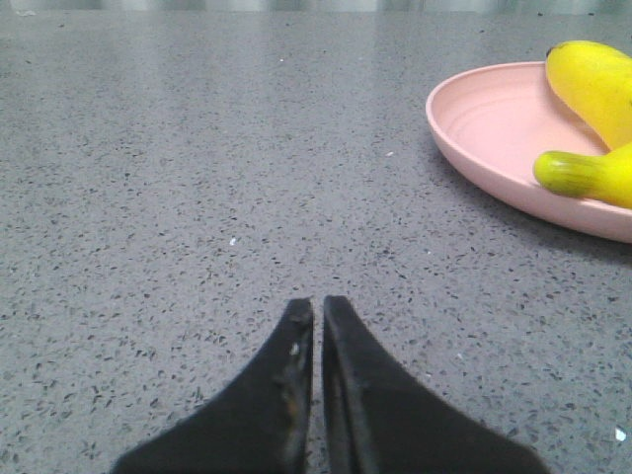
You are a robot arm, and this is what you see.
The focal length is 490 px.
[request] Which has the larger distance to the camera, the surface at (x=290, y=314) or the pink plate located at (x=494, y=129)?
(1) the surface at (x=290, y=314)
(2) the pink plate located at (x=494, y=129)
[reply] 2
[request] farther from camera: the surface at (x=593, y=423) or the surface at (x=497, y=199)?
(1) the surface at (x=593, y=423)
(2) the surface at (x=497, y=199)
[reply] 2
[request] Measure how far the pink plate located at (x=494, y=129) and the surface at (x=593, y=423) are from each other.
(1) 547 mm
(2) 330 mm
(3) 200 mm
[reply] 3
[request] which is nearer, the surface at (x=271, y=390) or the surface at (x=504, y=339)
(1) the surface at (x=271, y=390)
(2) the surface at (x=504, y=339)
[reply] 1
[request] Estimate the distance between the camera and the surface at (x=77, y=408).
(1) 148 mm
(2) 68 mm
[reply] 1
